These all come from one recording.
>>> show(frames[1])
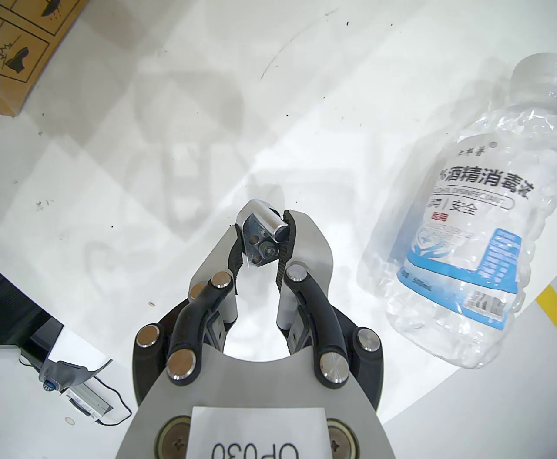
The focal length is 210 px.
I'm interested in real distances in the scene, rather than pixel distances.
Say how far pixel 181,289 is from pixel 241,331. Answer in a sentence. The vector from pixel 181,289 to pixel 241,331 has a length of 29.4 centimeters.
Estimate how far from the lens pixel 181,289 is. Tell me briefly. The range from the camera to pixel 181,289 is 80.7 centimeters.
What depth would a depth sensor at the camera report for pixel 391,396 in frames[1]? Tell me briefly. Pixel 391,396 in frames[1] sits 94.9 centimeters from the camera.
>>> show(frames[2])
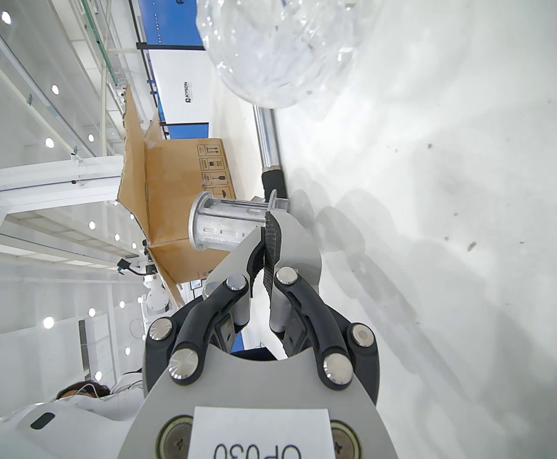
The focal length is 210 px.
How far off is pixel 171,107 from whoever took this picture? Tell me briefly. The z-distance from the camera to pixel 171,107 is 346.1 centimeters.
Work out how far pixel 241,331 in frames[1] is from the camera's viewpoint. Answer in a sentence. The distance from the camera to pixel 241,331 in frames[1] is 84.3 centimeters.
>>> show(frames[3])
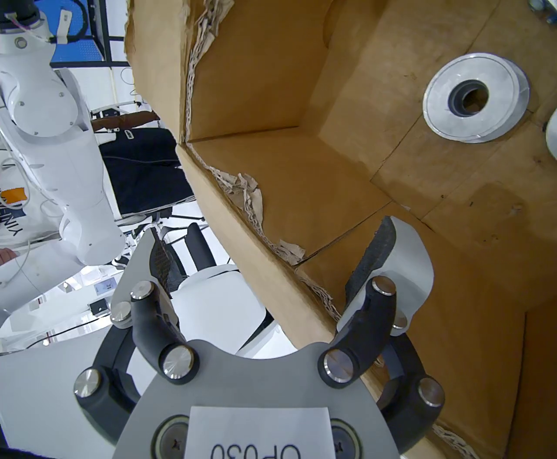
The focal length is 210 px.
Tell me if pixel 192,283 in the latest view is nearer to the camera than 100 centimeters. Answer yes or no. yes
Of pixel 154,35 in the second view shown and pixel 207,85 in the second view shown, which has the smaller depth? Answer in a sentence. Between pixel 154,35 in the second view shown and pixel 207,85 in the second view shown, the lens is nearest to pixel 154,35 in the second view shown.
